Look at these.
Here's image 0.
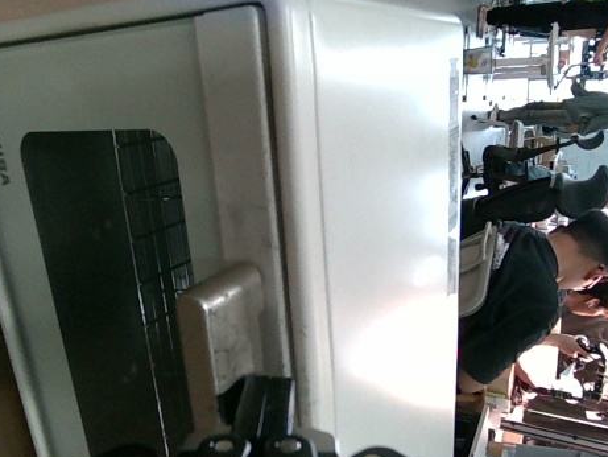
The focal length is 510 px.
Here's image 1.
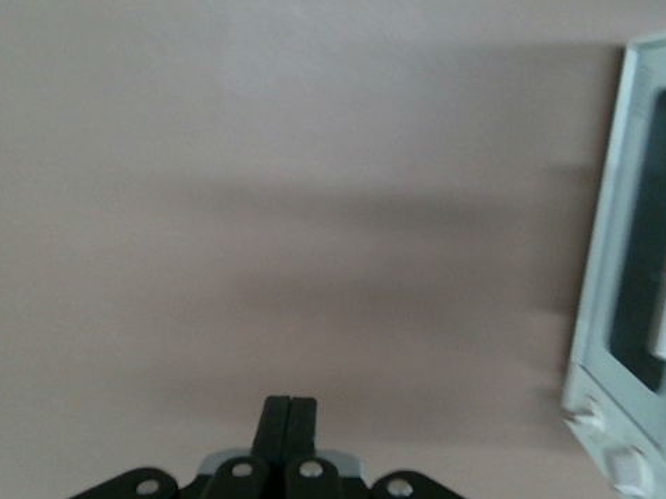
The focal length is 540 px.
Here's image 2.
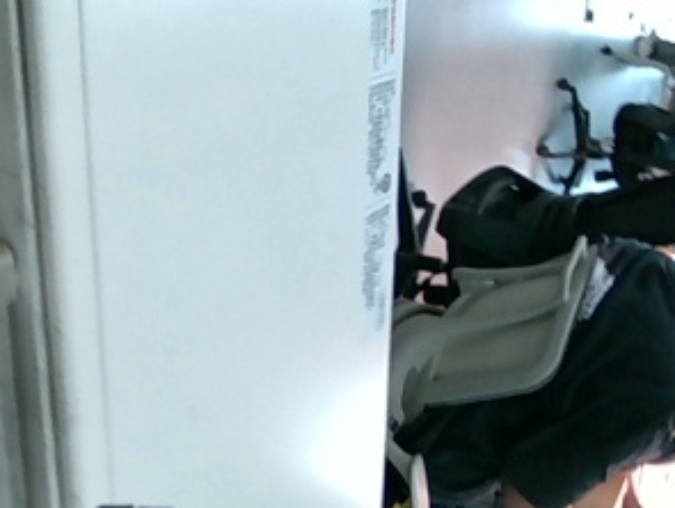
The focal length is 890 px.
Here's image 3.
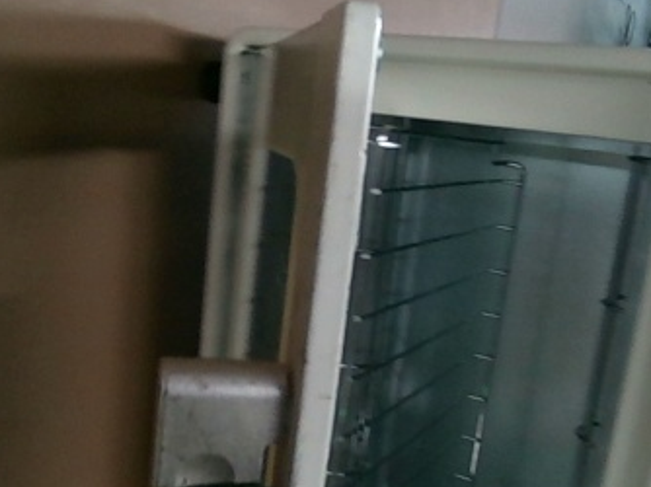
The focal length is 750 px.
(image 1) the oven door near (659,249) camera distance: 411 mm
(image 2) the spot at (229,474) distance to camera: 306 mm
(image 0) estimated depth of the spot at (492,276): 1384 mm
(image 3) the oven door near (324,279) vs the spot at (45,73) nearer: The oven door near (324,279)
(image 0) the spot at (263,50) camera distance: 137 mm
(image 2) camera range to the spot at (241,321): 293 mm
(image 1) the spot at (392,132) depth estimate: 490 mm
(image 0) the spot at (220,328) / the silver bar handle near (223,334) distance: 3 mm
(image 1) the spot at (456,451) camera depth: 578 mm
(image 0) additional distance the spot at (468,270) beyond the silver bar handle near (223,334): 1256 mm
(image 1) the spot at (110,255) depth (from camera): 517 mm
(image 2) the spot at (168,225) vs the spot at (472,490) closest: The spot at (168,225)
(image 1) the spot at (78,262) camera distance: 518 mm
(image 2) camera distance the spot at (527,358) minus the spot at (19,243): 1240 mm
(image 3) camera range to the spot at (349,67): 163 mm
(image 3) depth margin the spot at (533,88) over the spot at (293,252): 49 mm
